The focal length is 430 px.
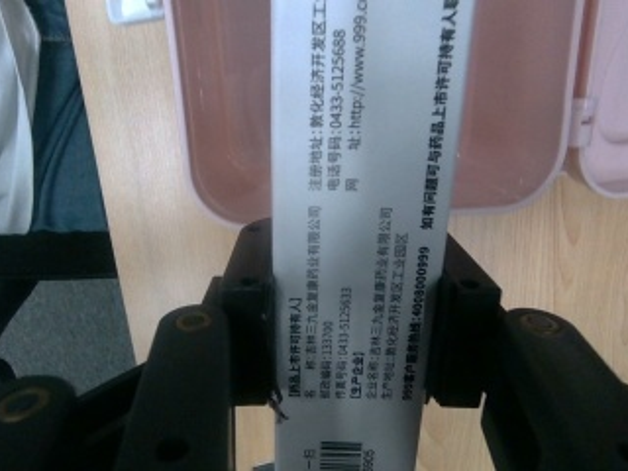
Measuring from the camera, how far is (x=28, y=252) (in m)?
0.446

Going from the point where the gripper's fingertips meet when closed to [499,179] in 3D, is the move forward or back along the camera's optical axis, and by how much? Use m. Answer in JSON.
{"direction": "forward", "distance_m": 0.094}

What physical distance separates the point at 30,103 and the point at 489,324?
1.114 feet

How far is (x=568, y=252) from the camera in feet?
1.097

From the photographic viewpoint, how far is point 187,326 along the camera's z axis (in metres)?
0.070

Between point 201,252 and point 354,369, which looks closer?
point 354,369

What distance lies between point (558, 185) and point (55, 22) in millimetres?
374

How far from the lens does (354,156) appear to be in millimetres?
71

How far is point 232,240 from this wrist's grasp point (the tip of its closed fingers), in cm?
20.6

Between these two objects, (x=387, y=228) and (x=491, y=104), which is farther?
(x=491, y=104)

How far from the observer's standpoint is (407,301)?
79 mm

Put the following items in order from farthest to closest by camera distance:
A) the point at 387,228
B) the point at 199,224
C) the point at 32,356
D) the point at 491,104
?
the point at 32,356 > the point at 199,224 > the point at 491,104 > the point at 387,228

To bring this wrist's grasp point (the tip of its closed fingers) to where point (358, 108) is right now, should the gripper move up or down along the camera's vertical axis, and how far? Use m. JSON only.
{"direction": "up", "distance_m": 0.029}

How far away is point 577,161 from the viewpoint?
18.2cm

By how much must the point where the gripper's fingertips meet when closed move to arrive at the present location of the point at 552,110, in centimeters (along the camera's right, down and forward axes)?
(9.5, -6.1, 6.8)

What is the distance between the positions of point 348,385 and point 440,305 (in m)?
0.024

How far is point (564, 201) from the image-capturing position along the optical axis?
0.321 metres

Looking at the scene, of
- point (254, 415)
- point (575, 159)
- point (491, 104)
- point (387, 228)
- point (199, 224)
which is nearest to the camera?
point (387, 228)

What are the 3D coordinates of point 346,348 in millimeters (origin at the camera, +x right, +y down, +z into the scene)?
(6, 21, 81)

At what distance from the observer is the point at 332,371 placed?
0.270 feet

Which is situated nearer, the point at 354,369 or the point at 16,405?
the point at 16,405

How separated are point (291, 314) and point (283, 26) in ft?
0.159

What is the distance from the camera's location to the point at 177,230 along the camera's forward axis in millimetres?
303

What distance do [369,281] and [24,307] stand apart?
3.621ft

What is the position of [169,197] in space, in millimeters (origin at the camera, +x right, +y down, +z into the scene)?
(-101, -27, 295)

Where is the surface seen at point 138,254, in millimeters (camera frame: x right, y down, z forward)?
(-129, 14, 306)

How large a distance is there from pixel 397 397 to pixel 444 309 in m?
0.021
